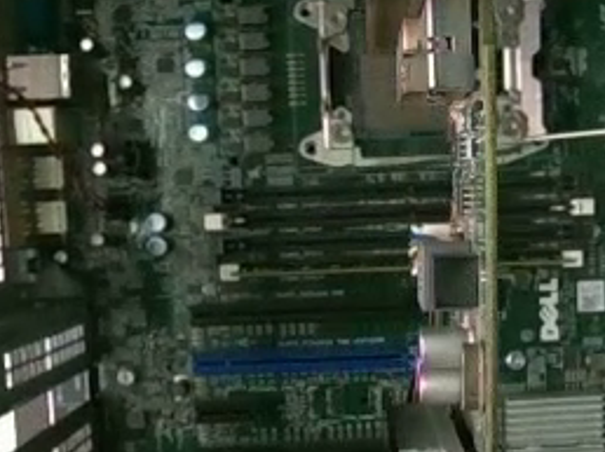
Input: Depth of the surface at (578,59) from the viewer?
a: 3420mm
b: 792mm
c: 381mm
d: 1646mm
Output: c
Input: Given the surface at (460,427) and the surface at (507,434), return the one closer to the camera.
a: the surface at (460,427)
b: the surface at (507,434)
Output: a
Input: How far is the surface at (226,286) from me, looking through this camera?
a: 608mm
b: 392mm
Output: b
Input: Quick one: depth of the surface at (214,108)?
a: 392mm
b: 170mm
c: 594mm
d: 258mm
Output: a
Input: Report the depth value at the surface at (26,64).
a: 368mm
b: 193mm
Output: a
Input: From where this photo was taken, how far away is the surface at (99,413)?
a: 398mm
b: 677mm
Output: a
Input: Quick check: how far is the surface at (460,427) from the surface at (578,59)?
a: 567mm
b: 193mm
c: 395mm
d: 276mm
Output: d
